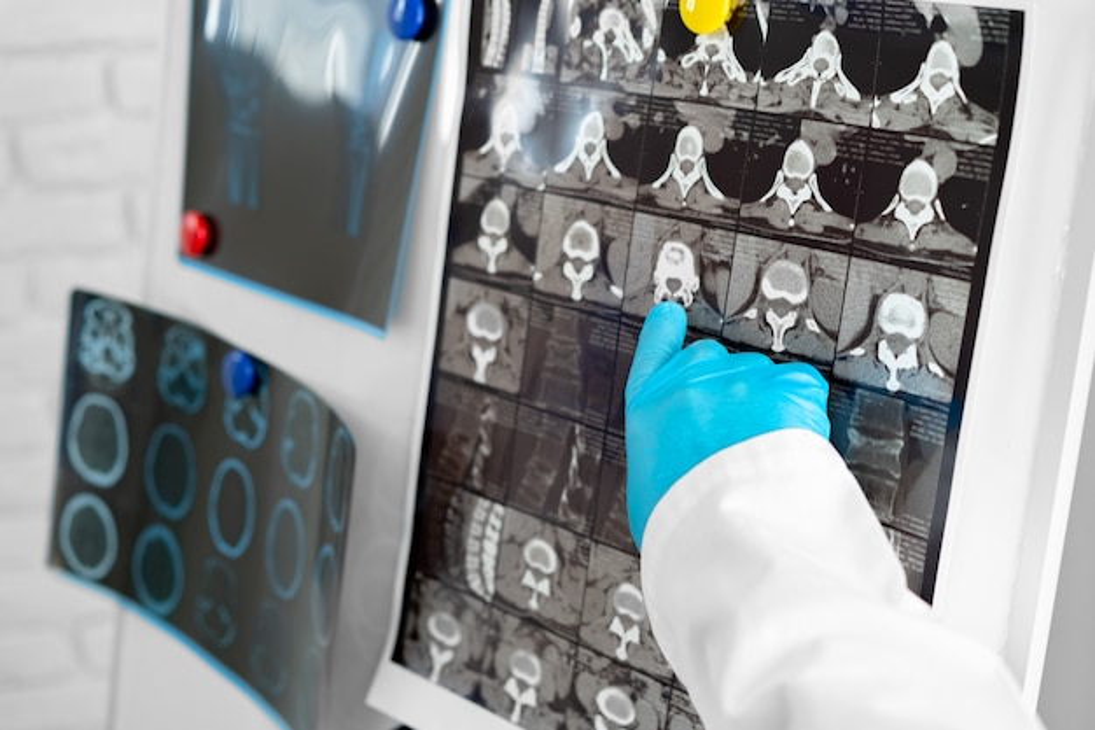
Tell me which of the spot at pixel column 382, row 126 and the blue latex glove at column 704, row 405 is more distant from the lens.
I'd go with the spot at pixel column 382, row 126.
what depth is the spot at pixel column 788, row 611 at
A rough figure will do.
It's 89 centimeters away.
